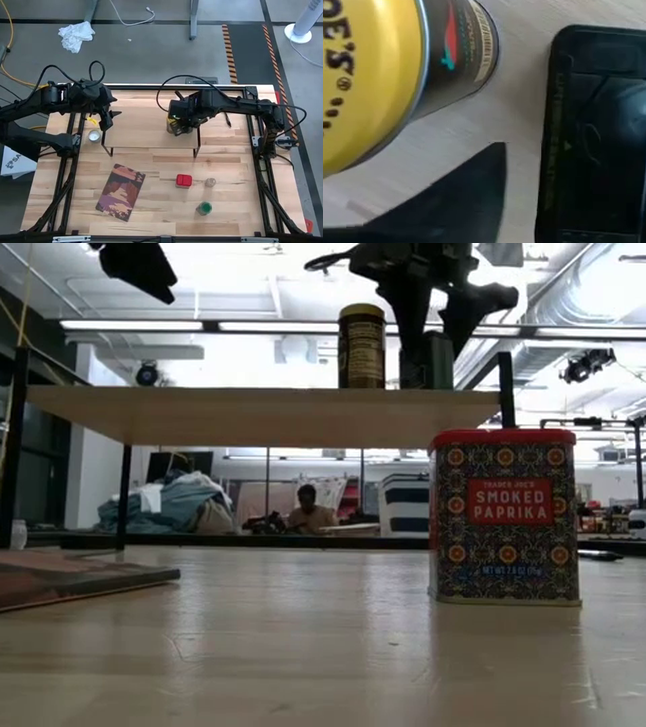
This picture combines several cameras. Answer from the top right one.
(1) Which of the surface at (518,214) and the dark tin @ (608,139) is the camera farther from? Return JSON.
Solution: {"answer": "surface at (518,214)"}
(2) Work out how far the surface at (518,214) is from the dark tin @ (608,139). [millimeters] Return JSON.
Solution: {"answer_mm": 99}
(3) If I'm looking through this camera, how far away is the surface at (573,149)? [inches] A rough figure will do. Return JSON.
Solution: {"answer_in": 3}
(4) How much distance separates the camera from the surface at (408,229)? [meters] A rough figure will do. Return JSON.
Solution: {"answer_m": 0.06}
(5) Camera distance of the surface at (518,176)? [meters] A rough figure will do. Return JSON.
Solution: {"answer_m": 0.17}
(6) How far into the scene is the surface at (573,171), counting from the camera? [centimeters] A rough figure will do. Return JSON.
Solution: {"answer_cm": 9}
